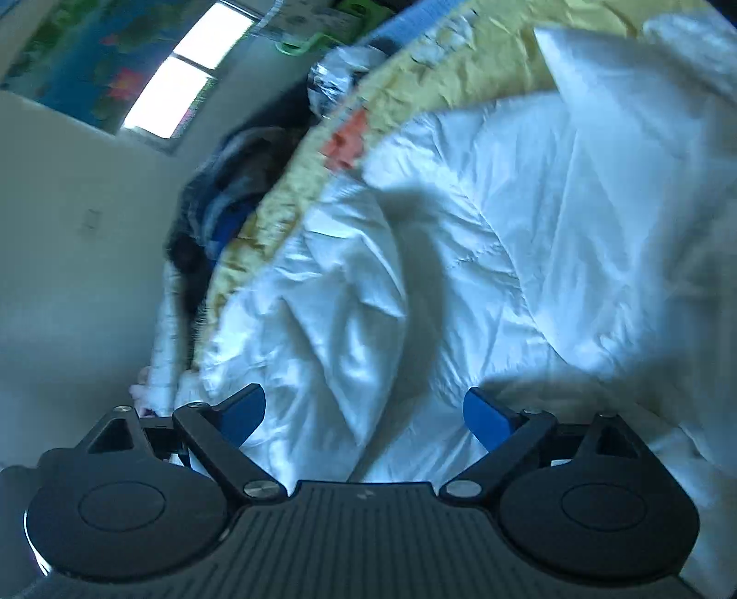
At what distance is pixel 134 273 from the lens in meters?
1.709

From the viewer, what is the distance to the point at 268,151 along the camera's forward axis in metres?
0.618

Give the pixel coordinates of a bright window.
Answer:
(184, 78)

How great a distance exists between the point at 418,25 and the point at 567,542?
60.5 centimetres

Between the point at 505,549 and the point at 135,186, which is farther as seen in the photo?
the point at 135,186

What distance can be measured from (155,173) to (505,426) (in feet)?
7.155

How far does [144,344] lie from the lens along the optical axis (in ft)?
5.974

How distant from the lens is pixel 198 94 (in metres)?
1.623

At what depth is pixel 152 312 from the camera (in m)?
1.816

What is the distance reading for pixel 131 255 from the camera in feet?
5.506

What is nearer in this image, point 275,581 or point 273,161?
point 275,581

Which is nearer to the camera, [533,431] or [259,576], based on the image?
[259,576]

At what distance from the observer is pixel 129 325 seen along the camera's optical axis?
174.8 cm

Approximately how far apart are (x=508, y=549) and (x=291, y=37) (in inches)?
83.11

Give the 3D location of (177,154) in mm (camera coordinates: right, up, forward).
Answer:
(-1131, 931, 1673)

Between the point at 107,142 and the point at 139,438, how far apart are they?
2.243m

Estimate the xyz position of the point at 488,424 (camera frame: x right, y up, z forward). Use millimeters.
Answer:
(41, -39, 105)

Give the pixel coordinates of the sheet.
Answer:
[285,194]

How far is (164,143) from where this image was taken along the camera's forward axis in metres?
1.615
